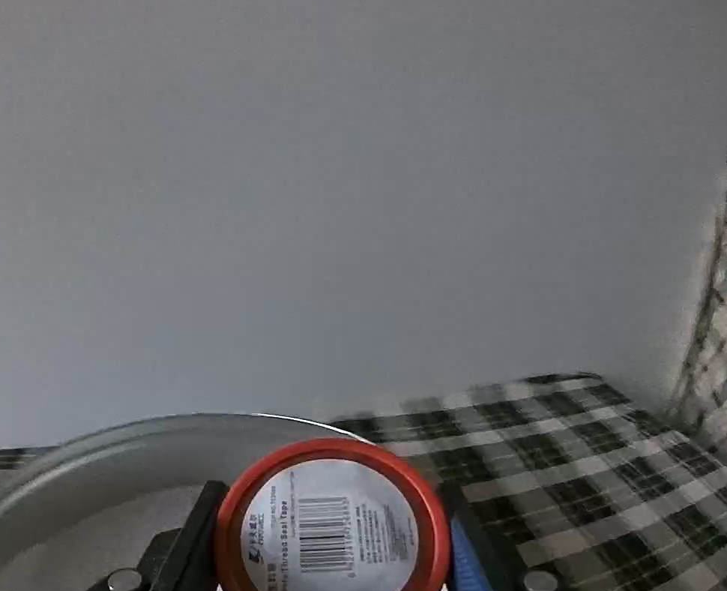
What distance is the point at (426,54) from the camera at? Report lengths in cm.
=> 36.3 cm from the camera.
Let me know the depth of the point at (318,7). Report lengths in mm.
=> Maybe 334 mm.
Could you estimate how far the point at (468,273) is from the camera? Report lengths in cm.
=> 41.8 cm from the camera.
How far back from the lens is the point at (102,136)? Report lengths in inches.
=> The depth is 12.7 in.
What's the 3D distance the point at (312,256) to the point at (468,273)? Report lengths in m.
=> ~0.142 m
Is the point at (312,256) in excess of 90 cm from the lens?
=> no
